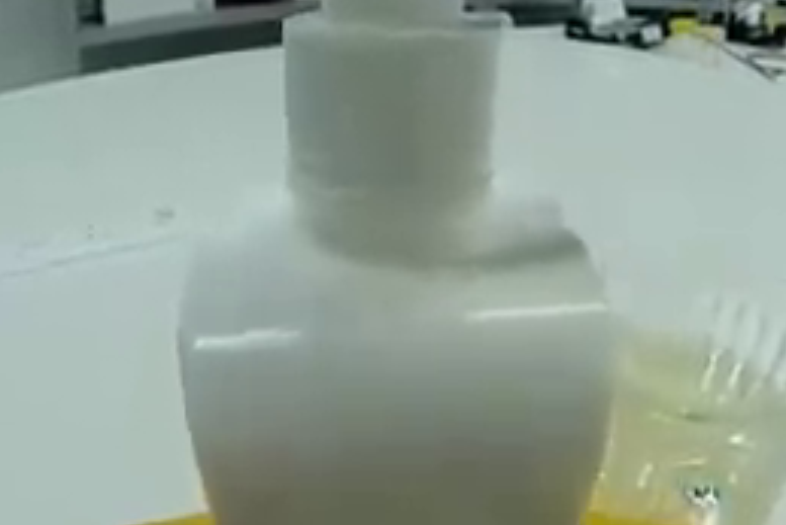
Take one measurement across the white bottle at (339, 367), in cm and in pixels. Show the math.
Physical span ≈ 5.1 cm
Edge pixels: (183, 367), (611, 367)
Apparent span = 611 - 183 = 428 px
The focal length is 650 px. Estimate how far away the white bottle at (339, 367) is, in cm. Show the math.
Depth = focal length * physical span / apparent span = 650 * 5.1 / 428 = 7.7 cm
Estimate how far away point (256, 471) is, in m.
0.074
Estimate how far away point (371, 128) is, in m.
0.076
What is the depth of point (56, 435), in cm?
21.4
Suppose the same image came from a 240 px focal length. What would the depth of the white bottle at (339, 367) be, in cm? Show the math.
Depth = focal length * physical span / apparent span = 240 * 5.1 / 428 = 2.9 cm
